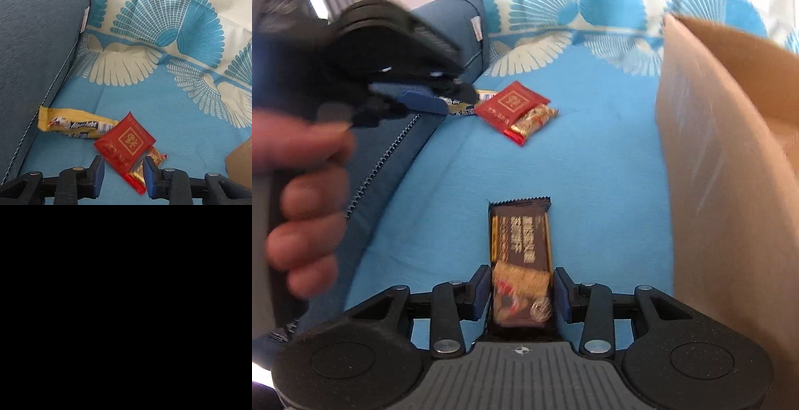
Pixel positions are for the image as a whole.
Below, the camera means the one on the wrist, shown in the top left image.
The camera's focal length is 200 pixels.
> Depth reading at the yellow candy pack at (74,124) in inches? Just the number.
8.9
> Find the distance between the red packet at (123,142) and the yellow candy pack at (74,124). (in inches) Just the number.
2.5
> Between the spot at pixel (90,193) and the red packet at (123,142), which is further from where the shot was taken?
red packet at (123,142)
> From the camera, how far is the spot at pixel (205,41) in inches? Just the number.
16.9
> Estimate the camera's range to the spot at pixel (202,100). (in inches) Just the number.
16.0
